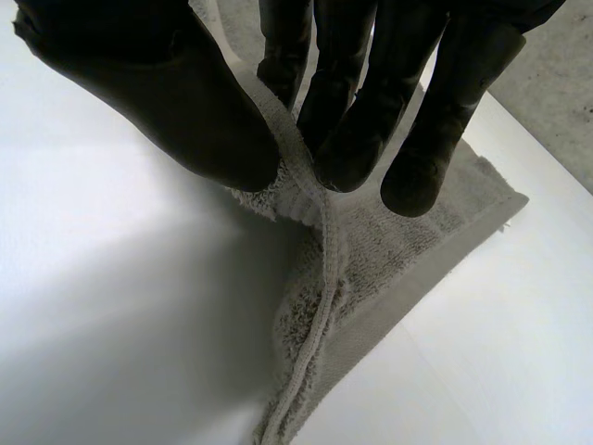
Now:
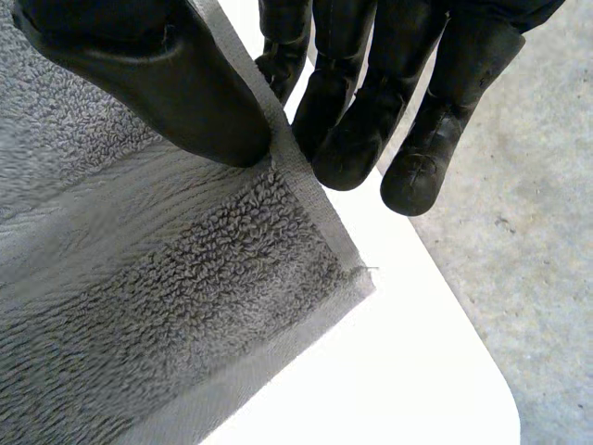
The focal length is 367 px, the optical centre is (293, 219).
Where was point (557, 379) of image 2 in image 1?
out of view
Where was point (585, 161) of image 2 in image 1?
out of view
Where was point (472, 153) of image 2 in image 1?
out of view
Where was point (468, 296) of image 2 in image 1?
out of view
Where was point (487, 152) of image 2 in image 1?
out of view
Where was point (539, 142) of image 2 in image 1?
out of view
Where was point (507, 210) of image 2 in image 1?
out of view
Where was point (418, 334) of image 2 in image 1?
out of view
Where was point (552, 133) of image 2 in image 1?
out of view
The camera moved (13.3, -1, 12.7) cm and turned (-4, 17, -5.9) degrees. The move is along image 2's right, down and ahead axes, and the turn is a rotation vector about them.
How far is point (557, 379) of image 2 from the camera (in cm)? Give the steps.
Same point in image 1: out of view, so can't triangulate
Estimated depth ≈ 47.5 cm
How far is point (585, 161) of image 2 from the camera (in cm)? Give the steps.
Same point in image 1: out of view, so can't triangulate
Estimated depth ≈ 41.8 cm
